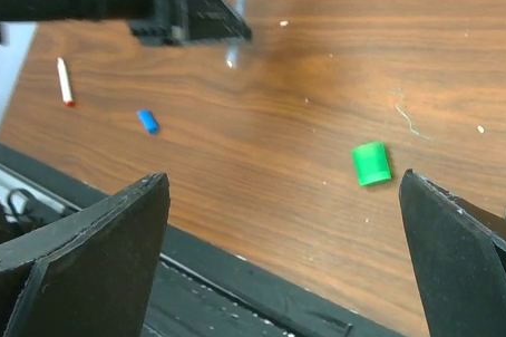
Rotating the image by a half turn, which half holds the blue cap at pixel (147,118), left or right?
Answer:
Right.
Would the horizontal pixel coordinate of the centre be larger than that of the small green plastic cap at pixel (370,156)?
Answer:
No.
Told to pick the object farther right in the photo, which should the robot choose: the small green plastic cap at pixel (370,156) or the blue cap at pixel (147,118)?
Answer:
The small green plastic cap.
